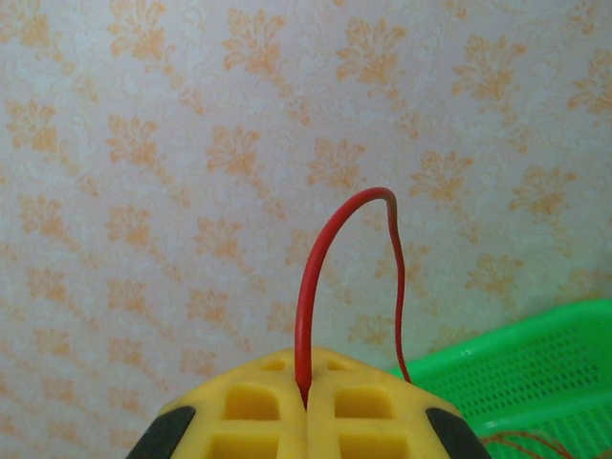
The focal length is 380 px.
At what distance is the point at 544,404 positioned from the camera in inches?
15.68

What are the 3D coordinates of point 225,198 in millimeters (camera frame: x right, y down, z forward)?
(-82, -27, 361)

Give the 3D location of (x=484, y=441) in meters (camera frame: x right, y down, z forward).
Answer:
(0.190, 0.234, 0.404)

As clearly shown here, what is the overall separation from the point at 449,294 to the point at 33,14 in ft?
1.481

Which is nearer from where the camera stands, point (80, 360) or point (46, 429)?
point (80, 360)

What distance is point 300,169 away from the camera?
0.342 meters

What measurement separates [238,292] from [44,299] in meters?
0.239

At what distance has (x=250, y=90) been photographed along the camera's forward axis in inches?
12.32

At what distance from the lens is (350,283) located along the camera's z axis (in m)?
0.397

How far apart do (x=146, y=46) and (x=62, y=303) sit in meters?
0.319

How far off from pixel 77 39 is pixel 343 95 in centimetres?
22.4

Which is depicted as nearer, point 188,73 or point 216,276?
point 188,73

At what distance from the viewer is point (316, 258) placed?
0.076 meters

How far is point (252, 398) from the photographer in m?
0.072

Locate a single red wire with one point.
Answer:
[312,277]

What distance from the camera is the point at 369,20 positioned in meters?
0.283

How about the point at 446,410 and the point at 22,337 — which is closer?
the point at 446,410

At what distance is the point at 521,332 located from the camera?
38.1cm
